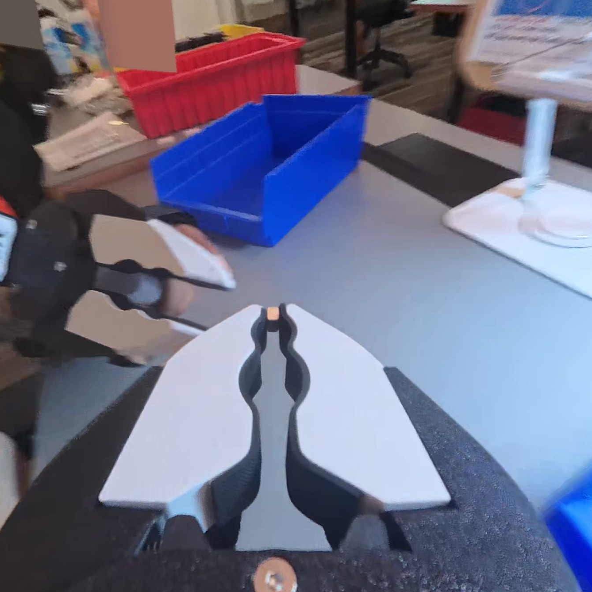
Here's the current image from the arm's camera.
Question: What's farther from the viewpoint: the spot at pixel (199, 211) or the spot at pixel (578, 268)?
Answer: The spot at pixel (199, 211)

Question: I need to know if the spot at pixel (23, 370) is closer than 0.7 m to the camera. Yes or no?
Answer: No

Question: Pick the farther one: the spot at pixel (452, 428) or the spot at pixel (324, 124).
Answer: The spot at pixel (324, 124)

